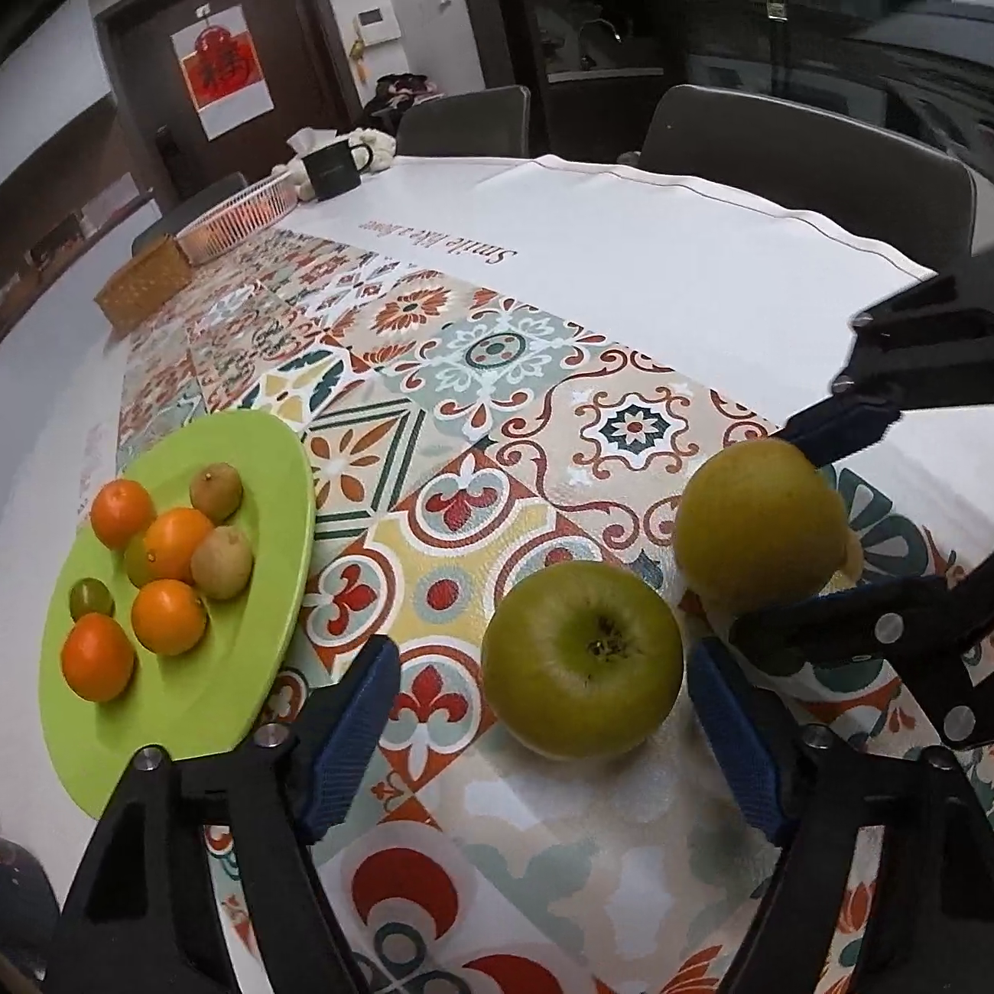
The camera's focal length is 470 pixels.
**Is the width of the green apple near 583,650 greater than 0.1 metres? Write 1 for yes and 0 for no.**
0

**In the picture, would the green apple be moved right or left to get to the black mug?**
left

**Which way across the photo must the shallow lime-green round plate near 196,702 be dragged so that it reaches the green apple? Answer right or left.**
right

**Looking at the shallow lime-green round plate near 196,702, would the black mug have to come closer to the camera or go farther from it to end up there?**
closer

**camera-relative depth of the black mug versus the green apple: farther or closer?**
farther

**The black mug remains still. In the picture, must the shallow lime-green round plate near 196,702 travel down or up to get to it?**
up

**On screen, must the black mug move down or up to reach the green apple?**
down

